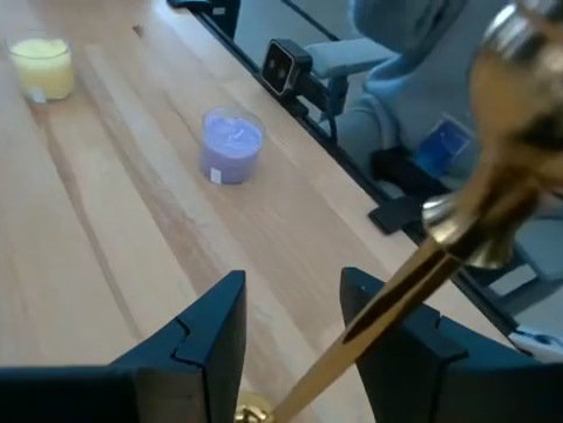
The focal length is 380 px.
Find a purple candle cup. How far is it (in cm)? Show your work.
Location: (232, 127)
Endpoints: (228, 183), (235, 107)
Size in the image = √((235 - 228)² + (183 - 107)²) = 76 px
True size ≈ 6.5 cm
Distance from the camera = focal length · true size / size in the image = 380 · 6.5 / 76 = 32.5 cm
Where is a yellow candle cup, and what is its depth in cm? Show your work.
Location: (39, 54)
Endpoints: (38, 38), (47, 100)
Size in the image = √((47 - 38)² + (100 - 38)²) = 63 px
True size ≈ 5.3 cm
Distance from the camera = focal length · true size / size in the image = 380 · 5.3 / 63 = 32.0 cm
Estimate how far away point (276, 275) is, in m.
0.273
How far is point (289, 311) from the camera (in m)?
0.257
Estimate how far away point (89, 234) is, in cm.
26.4
